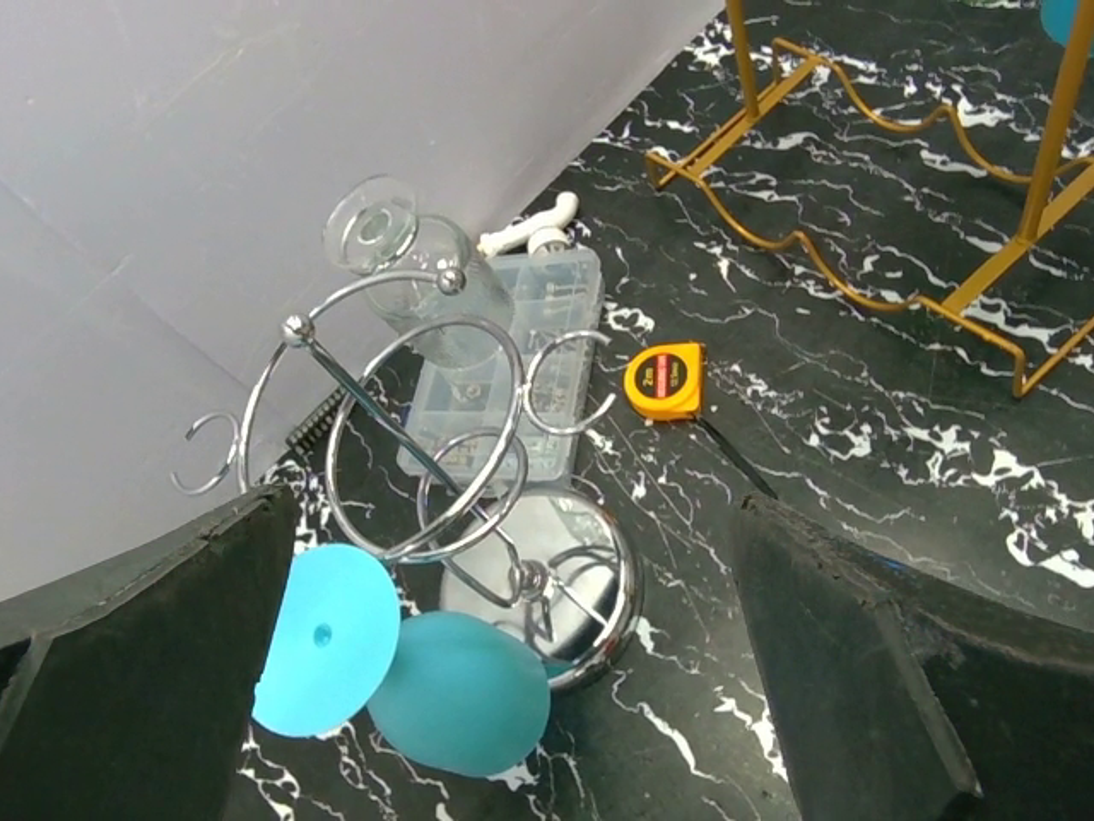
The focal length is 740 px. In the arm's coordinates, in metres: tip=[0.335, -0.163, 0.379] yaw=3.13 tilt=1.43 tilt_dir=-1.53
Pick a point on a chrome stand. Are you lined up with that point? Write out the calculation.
Chrome stand: at (541, 577)
Spot straight below the gripper: (721, 742)
Gap right in the image ≈ -0.104 m
Gap up in the image ≈ 0.108 m
Image right, in the arm's axes = (cos(yaw), sin(yaw)) = (cos(3.13), sin(3.13)) = (-1.000, 0.012)
Image up, in the arm's axes = (-sin(yaw), cos(yaw)) = (-0.012, -1.000)
Move = gap right × image right + gap up × image up = -0.104 × (-1.000, 0.012) + 0.108 × (-0.012, -1.000) = (0.103, -0.109) m
Target = tip + move = (0.335, -0.163) + (0.103, -0.109) = (0.438, -0.272) m
Length of the move = √(0.103² + (-0.109)²) = 0.150 m
Lined up (within 0.02 m)? 0.150 ≥ 0.02, so no
